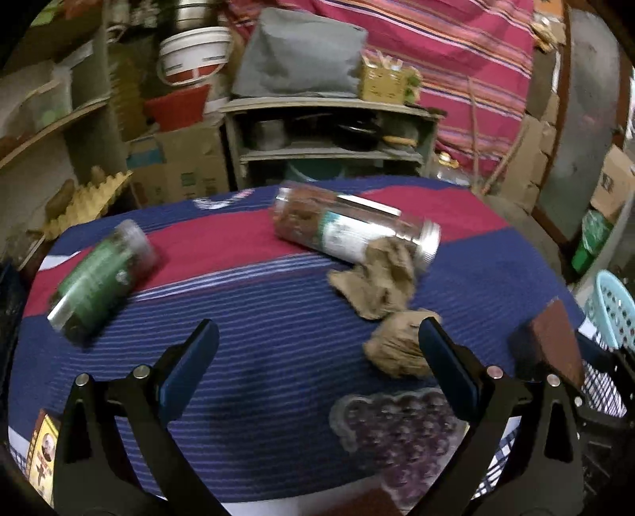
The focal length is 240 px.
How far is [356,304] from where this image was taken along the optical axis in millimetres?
173

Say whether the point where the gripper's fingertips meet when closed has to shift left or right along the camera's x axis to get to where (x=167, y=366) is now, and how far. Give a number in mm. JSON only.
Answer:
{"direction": "left", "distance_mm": 53}

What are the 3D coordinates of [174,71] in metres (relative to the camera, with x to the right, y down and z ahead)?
(-0.536, -0.682, 0.612)

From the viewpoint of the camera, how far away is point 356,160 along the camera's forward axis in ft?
3.439

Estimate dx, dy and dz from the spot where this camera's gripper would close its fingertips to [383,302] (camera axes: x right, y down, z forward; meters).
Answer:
(0.045, -0.001, 0.029)

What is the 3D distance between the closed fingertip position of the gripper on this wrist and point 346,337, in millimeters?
52

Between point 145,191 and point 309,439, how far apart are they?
84.6 centimetres

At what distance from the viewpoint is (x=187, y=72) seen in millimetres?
624

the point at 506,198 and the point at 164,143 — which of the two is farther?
the point at 506,198

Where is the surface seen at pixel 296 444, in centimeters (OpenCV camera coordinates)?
(-1.3, 11.5, 11.4)

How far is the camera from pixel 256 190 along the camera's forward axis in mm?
296

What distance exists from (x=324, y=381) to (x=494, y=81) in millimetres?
1716

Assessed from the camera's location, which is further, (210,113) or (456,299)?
(210,113)

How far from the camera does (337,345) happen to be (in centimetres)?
16.6

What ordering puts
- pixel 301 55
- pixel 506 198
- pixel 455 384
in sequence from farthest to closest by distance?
pixel 506 198 > pixel 301 55 > pixel 455 384

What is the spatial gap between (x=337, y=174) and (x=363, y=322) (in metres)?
0.931

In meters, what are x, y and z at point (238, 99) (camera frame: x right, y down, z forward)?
(-0.303, -0.586, 0.773)

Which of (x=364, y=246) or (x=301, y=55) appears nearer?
(x=364, y=246)

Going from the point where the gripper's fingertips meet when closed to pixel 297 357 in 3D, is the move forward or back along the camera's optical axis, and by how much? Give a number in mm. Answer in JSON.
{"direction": "forward", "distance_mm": 28}

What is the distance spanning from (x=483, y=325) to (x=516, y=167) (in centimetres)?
180.8

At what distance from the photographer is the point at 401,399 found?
126 millimetres

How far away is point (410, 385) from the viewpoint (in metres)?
0.140

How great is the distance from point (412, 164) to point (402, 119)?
19.9cm

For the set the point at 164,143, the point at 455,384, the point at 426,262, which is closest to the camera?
the point at 455,384

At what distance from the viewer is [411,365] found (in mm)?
129

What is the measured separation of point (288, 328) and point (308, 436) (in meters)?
0.080

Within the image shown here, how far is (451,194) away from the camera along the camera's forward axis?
0.308m
